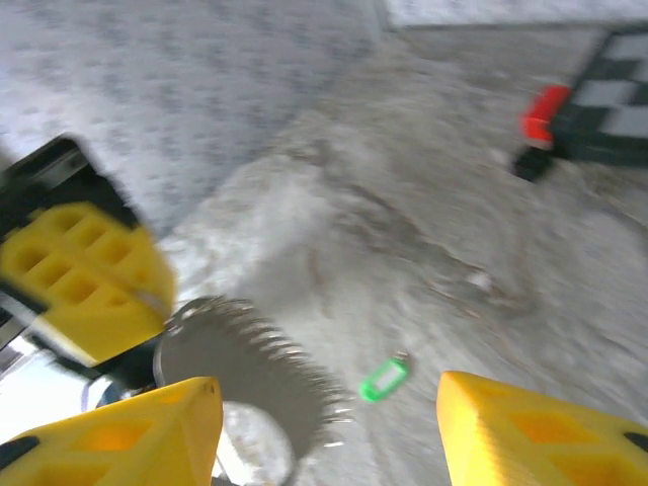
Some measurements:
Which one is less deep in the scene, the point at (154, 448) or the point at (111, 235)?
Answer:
the point at (154, 448)
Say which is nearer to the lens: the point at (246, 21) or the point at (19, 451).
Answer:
the point at (19, 451)
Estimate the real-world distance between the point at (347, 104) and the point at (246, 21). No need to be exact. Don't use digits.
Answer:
twenty-four centimetres
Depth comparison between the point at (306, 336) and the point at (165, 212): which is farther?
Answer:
the point at (165, 212)
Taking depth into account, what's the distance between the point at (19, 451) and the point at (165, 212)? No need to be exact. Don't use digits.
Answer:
seventy-five centimetres
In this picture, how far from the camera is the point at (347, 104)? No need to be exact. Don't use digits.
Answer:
seventy-three centimetres
